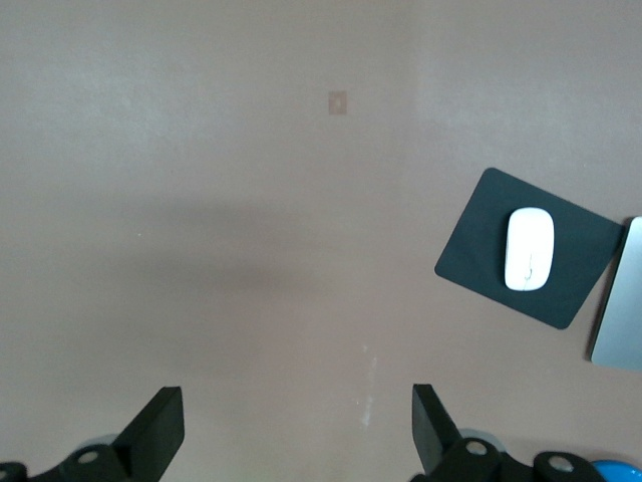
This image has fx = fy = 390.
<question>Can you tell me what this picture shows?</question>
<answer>A robot gripper's two black fingers reach in from the bottom over a mostly bare, pale surface with a white computer mouse on a dark pad and part of a flat silver-grey object to the right.</answer>
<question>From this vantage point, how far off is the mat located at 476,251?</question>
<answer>53.5 cm</answer>
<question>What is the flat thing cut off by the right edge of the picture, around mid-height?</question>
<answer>A flat silver-grey object with a dark side</answer>
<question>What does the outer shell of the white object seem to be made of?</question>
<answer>Smooth, glossy plastic</answer>
